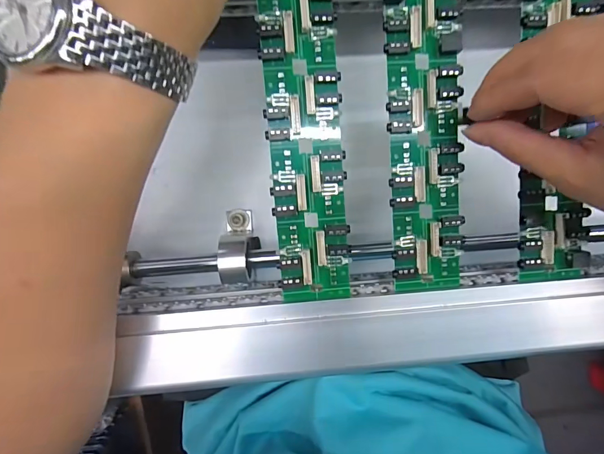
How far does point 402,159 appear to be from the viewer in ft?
0.719

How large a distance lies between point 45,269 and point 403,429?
0.291m

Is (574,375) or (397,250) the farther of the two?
(574,375)

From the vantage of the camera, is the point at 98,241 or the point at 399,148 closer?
the point at 98,241

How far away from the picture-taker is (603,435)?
3.279 ft

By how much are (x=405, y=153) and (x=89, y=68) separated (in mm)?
159

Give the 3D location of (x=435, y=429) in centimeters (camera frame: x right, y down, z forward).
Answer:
(11.6, 17.5, 30.7)

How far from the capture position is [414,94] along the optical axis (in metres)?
0.215

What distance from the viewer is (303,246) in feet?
0.734

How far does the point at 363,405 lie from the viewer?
12.69 inches

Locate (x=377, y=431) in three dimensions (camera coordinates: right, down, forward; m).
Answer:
(0.066, 0.176, 0.310)

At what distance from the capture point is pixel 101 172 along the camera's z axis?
16.0cm

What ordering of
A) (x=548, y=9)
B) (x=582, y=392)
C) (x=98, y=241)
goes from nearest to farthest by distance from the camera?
(x=98, y=241) → (x=548, y=9) → (x=582, y=392)

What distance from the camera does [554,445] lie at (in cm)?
101.7

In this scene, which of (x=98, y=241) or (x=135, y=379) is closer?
(x=98, y=241)

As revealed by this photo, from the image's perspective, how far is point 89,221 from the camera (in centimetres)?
16.7

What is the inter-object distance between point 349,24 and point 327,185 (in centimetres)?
15.1

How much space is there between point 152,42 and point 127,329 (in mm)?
151

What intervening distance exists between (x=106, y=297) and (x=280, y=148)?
0.394 feet

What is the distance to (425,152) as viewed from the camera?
0.717 ft

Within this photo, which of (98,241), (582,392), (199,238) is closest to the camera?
(98,241)

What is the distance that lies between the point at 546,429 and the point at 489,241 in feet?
3.826

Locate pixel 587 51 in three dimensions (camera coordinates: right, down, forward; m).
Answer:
(0.109, -0.066, 0.134)
